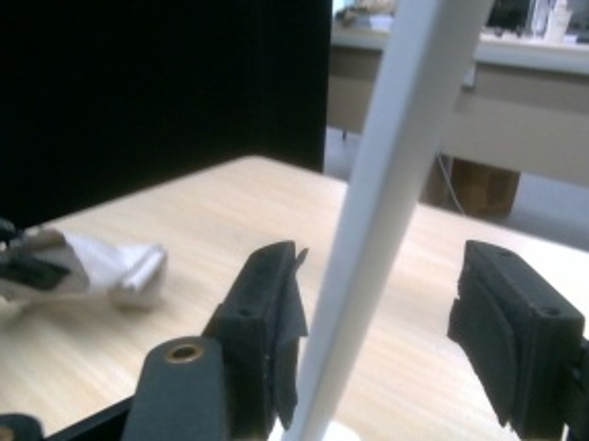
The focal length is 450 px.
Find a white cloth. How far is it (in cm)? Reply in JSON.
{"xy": [115, 271], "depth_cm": 34.2}
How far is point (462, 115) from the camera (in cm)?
165.4
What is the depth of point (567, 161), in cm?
150.8
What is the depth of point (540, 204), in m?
2.21
